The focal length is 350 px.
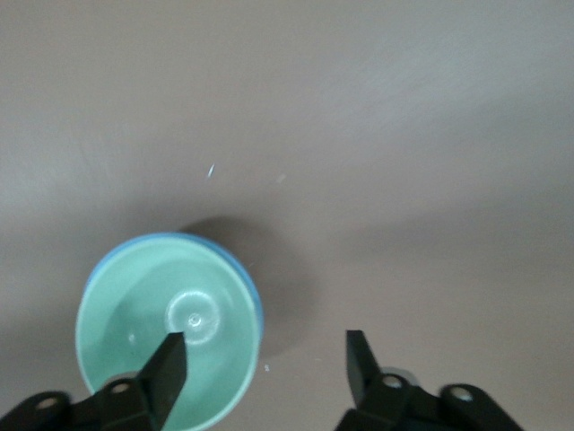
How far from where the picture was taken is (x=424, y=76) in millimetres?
268

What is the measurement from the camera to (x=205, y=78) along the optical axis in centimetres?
26.9

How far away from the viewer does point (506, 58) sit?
0.265 meters

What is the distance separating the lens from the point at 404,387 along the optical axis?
10.7cm

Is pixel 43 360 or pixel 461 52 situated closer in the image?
pixel 461 52

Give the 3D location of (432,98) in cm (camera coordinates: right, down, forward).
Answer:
(11.2, -9.3, 27.1)

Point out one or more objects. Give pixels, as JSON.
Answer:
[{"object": "blue bowl", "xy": [193, 237]}, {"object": "green bowl", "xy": [166, 331]}]

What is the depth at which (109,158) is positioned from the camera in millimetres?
280

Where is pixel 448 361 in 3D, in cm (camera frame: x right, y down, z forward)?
(14.4, 13.1, 31.1)

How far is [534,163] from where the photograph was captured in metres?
0.279

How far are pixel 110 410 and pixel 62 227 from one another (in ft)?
0.801

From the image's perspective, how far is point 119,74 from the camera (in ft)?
0.879

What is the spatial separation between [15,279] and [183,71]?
0.232 m

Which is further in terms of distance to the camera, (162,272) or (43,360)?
(43,360)

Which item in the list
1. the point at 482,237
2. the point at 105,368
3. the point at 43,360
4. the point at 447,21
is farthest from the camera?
the point at 43,360

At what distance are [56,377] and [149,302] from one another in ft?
0.459

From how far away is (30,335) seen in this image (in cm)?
30.9

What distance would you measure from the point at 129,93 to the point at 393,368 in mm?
323
